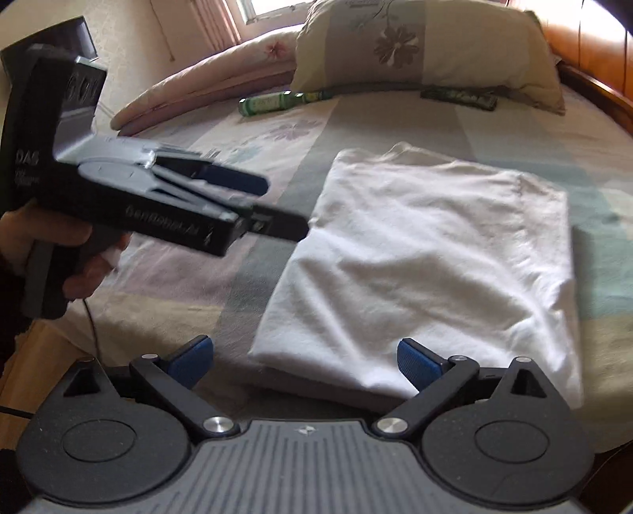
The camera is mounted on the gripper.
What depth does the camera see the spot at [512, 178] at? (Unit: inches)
I'd say 9.5 inches.

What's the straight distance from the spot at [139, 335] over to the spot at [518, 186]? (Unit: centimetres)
That's roughly 41.3 centimetres.

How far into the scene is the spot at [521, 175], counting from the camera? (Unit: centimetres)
Depth: 23.6 centimetres.

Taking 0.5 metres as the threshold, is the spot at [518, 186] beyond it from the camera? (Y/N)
N

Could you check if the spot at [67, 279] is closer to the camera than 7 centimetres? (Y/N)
N

